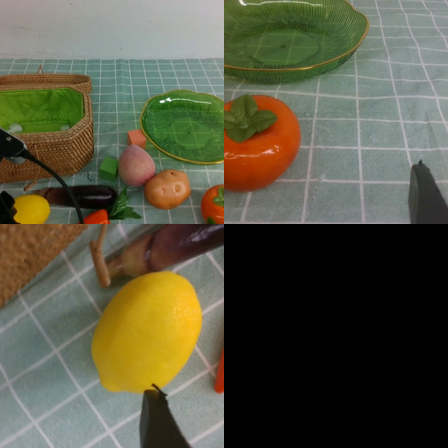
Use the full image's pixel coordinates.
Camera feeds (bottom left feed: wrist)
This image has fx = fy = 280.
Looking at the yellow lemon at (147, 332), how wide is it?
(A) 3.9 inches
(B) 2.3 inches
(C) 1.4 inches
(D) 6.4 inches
B
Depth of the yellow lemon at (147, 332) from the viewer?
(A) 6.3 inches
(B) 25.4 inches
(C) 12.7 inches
A
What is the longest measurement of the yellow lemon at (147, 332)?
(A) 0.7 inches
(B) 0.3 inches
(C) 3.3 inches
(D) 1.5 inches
C
